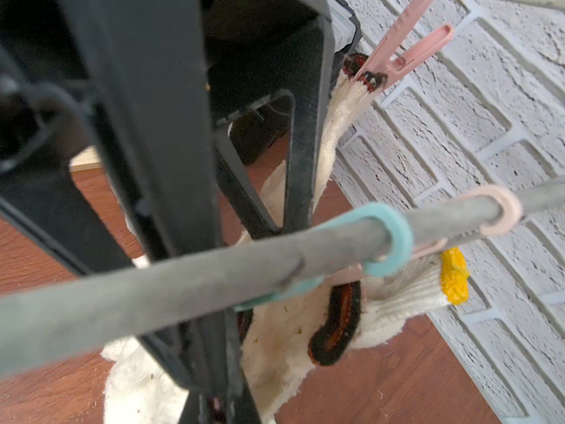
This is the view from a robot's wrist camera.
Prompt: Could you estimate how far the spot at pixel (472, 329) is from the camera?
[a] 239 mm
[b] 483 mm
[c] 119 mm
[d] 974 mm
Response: [b] 483 mm

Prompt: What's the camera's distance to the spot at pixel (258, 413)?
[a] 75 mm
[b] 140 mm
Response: [a] 75 mm

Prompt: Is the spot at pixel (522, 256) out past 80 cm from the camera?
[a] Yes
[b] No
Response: [b] No

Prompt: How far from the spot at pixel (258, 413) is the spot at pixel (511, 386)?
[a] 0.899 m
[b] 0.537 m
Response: [b] 0.537 m

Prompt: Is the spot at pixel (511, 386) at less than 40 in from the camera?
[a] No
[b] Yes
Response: [b] Yes

